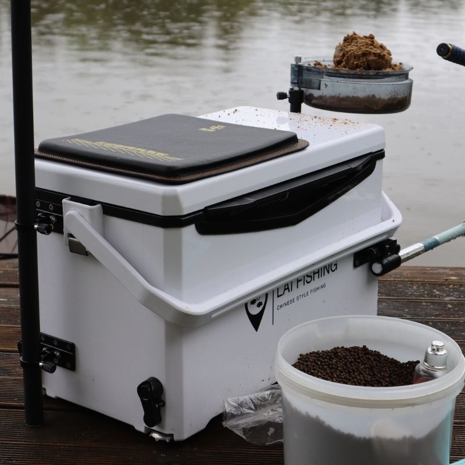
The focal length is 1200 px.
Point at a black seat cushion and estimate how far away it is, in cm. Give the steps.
Pixel: (172, 147)
Endpoints: (35, 154), (307, 145)
Apparent size = sqrt((307 - 35)**2 + (154 - 145)**2) = 272 px
True size ~ 36.7 cm
Depth = focal length * true size / apparent size = 1200 * 36.7 / 272 = 161.9 cm
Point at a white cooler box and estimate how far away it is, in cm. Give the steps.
Pixel: (204, 269)
Endpoints: (45, 374), (379, 174)
Apparent size = sqrt((379 - 45)**2 + (374 - 174)**2) = 389 px
True size ~ 52.3 cm
Depth = focal length * true size / apparent size = 1200 * 52.3 / 389 = 161.3 cm
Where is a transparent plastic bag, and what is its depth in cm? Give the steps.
Pixel: (256, 416)
Endpoints: (223, 415), (282, 417)
Apparent size = sqrt((282 - 223)**2 + (417 - 415)**2) = 59 px
True size ~ 8.0 cm
Depth = focal length * true size / apparent size = 1200 * 8.0 / 59 = 162.7 cm
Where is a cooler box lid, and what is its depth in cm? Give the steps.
Pixel: (210, 188)
Endpoints: (35, 176), (381, 138)
Apparent size = sqrt((381 - 35)**2 + (176 - 138)**2) = 348 px
True size ~ 46.4 cm
Depth = focal length * true size / apparent size = 1200 * 46.4 / 348 = 160.0 cm
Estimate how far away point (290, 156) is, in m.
1.660
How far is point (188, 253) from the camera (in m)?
1.517
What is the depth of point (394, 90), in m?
1.912
